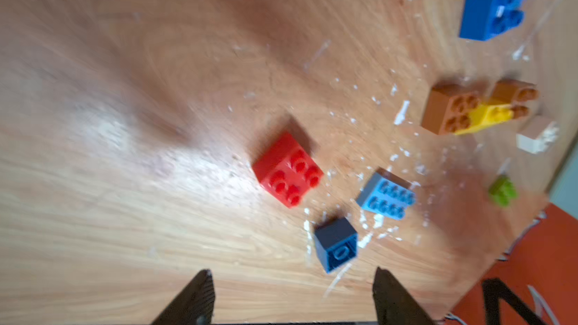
Does the claw lie to the left of the blue lego brick at pixel <493, 14> here? Format: JSON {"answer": true}
Does pushing the gripper 2.8 cm ahead make its fingertips overshoot the red lego brick at pixel <286, 169>? Format: JSON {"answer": false}
To head to the blue lego brick at pixel <493, 14>, should the red lego brick at pixel <286, 169> move down or up in the image? Format: JSON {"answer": "up"}
The blue lego brick at pixel <493, 14>: which way does the red lego brick at pixel <286, 169> have to move to get there, right or left? Format: JSON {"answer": "right"}
Would moving the gripper ahead by 5 cm carry its fingertips past the blue lego brick at pixel <493, 14>? Format: JSON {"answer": false}
